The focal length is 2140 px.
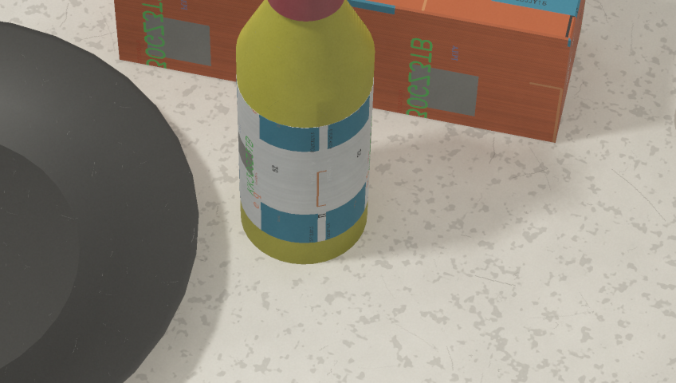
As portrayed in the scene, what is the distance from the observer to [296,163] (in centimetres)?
84.1

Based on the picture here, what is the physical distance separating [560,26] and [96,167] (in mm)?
205

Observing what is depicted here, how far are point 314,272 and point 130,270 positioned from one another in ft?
0.253

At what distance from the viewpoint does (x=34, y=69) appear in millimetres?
934

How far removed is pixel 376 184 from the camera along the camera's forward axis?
920mm

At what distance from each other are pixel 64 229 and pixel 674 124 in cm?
27.1

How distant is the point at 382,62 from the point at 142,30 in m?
0.108

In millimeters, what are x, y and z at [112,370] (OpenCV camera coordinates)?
(-88, 70, 833)

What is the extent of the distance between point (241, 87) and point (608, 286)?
0.180 m

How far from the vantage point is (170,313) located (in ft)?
2.779

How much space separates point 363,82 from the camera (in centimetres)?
82.1

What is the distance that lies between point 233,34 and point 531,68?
0.131m

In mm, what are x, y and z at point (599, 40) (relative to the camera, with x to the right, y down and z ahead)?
(119, -69, 975)

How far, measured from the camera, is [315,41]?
801mm

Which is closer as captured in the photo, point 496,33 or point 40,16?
point 496,33

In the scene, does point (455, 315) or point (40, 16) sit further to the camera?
point (40, 16)

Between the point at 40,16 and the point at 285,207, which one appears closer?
the point at 285,207

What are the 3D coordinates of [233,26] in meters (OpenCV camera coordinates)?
(-0.045, -0.071, 0.926)

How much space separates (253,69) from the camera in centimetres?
81.6

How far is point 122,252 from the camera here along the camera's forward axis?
882 millimetres

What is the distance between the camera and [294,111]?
816 mm
